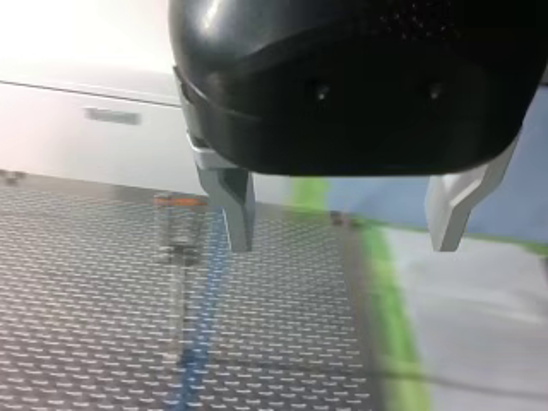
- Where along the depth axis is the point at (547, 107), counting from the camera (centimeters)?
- 114.6 cm
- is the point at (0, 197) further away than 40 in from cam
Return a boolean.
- false
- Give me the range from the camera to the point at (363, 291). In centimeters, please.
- 64.2 cm
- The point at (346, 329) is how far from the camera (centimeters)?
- 56.4 cm
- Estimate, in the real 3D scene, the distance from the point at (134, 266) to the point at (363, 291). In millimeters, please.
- 282 mm
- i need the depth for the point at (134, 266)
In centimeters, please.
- 63.7 cm
